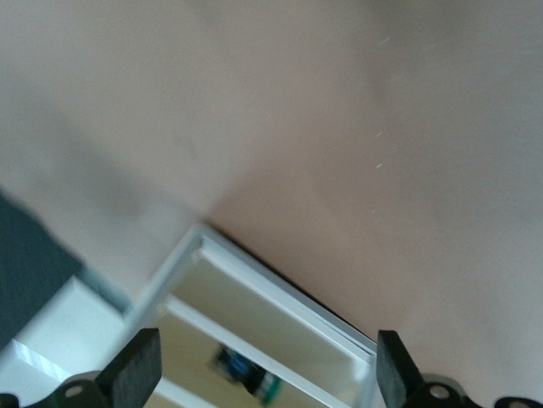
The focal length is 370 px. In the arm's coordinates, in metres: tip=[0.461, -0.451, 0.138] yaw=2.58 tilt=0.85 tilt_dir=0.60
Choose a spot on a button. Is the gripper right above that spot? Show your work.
Button: at (246, 375)
Where the gripper would land: (360, 155)
Error right in the picture ≈ -0.066 m
Error up in the picture ≈ -0.253 m
Picture right, in the arm's axes = (cos(yaw), sin(yaw)) = (cos(2.58), sin(2.58)) = (-0.846, 0.533)
Picture up, in the arm's axes = (-sin(yaw), cos(yaw)) = (-0.533, -0.846)
Move = error right × picture right + error up × picture up = -0.066 × (-0.846, 0.533) + (-0.253) × (-0.533, -0.846) = (0.191, 0.179) m
Goal = tip + move = (0.461, -0.451) + (0.191, 0.179) = (0.652, -0.272) m
Length of the move = √(0.191² + 0.179²) = 0.262 m
Lined up (within 0.02 m)? 0.262 ≥ 0.02, so no
